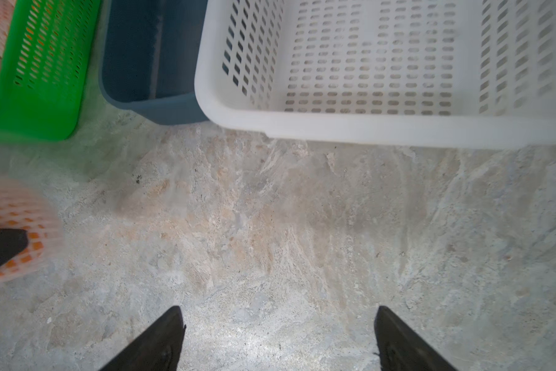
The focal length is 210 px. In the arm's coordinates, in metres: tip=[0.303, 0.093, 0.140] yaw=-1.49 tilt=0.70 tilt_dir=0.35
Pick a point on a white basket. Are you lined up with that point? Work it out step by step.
White basket: pixel (434, 72)
Where the gripper would land if it went straight down: (304, 274)
Gap right in the picture ≈ 0.140 m
Gap up in the picture ≈ 0.192 m
Picture right, in the arm's axes = (cos(yaw), sin(yaw)) = (cos(-1.49), sin(-1.49)) = (0.081, -0.997)
Picture up, in the arm's axes = (-sin(yaw), cos(yaw)) = (0.997, 0.081)
Move = gap right · picture right + gap up · picture up = 0.140 · (0.081, -0.997) + 0.192 · (0.997, 0.081) = (0.203, -0.124) m
Goal = tip + move = (0.303, 0.093) + (0.203, -0.124) = (0.506, -0.031) m
Distance to move = √(0.203² + (-0.124)²) = 0.238 m
Lined up (within 0.02 m)? 0.238 ≥ 0.02, so no
